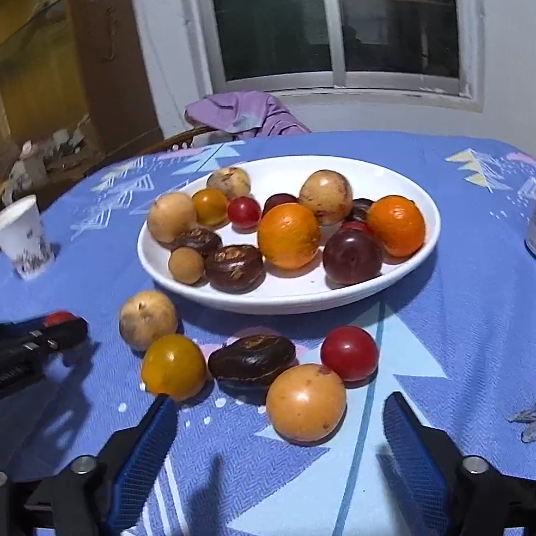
What's the minimum gripper opening that fits around the yellow-orange round fruit seen at 290,232? Answer: 1.7 inches
Teleop here, how wide is the yellow-brown round fruit seen at 308,396 so I can set the jaws? Answer: 1.5 inches
What distance separates the plate seen at 377,180 from the camera? Answer: 12.6 inches
At what distance from the camera does the yellow-brown round fruit seen at 308,396 appear? Answer: 5.9 inches
Need the closer of the yellow-orange round fruit seen at 290,232 and the paper cup seen at 17,229 to the camera. Answer: The yellow-orange round fruit
